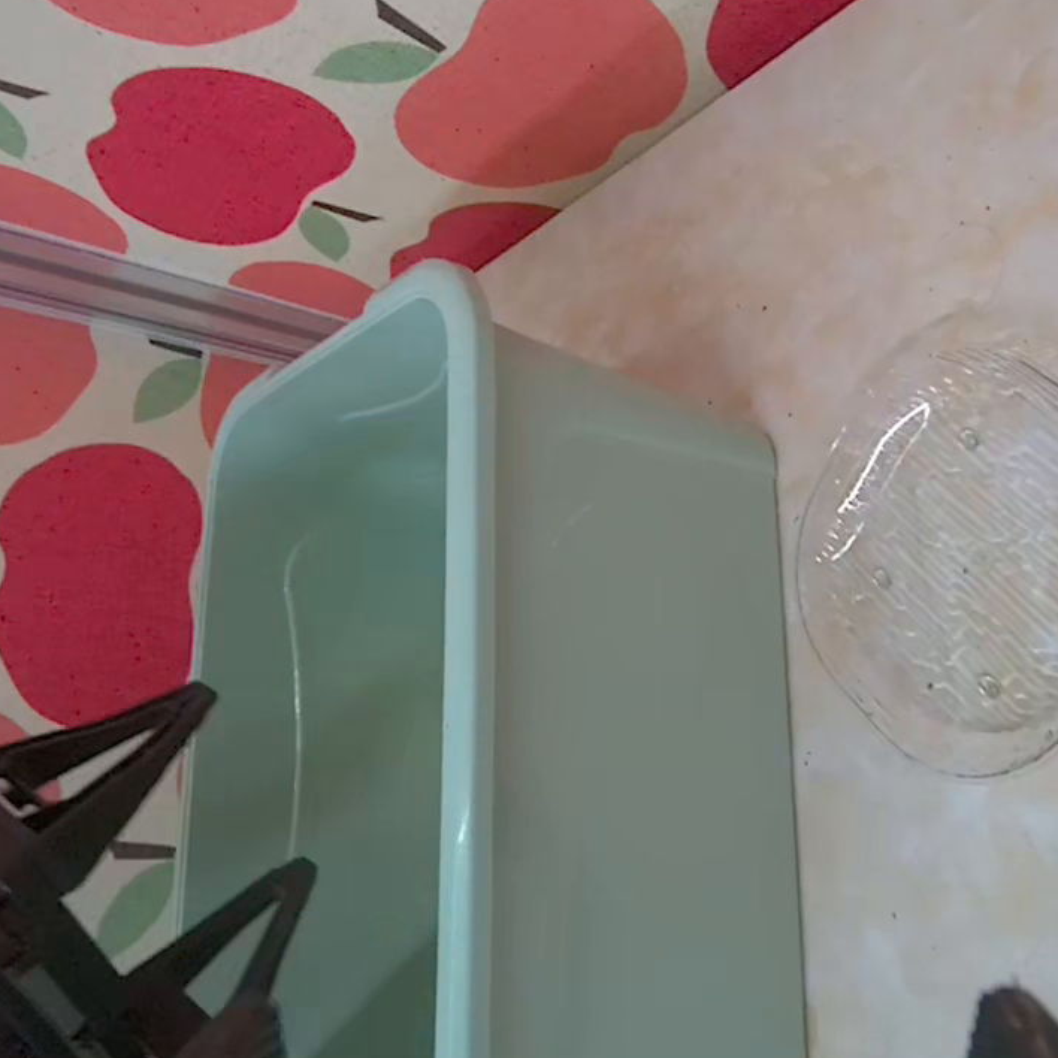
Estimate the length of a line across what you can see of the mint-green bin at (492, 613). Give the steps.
True span ≈ 29.1 cm
Edges: (184, 853), (792, 819)
Apparent span = √((792 − 184)² + (853 − 819)²) = 609 px
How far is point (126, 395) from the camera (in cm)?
72.8
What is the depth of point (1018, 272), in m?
0.40
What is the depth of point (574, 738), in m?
0.35
